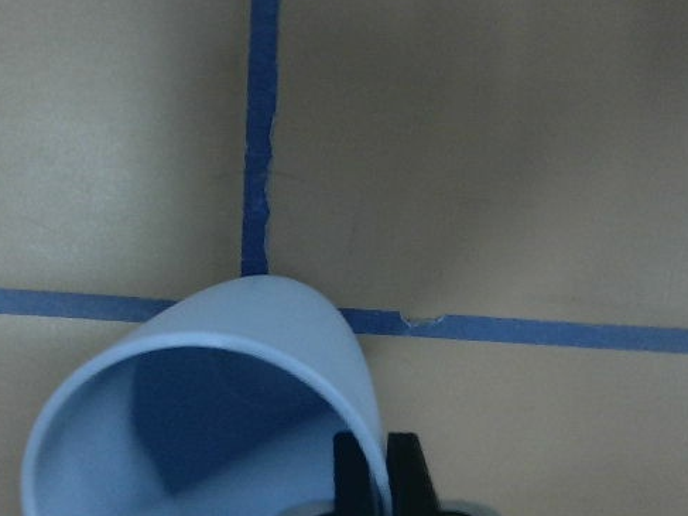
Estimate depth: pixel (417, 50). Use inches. 8.6 inches.
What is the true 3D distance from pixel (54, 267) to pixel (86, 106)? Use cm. 6.1 centimeters.
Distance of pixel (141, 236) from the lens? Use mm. 237 millimeters.
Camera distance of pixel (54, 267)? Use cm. 24.0 centimeters.
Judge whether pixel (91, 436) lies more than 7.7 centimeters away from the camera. Yes.
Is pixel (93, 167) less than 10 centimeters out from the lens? No.
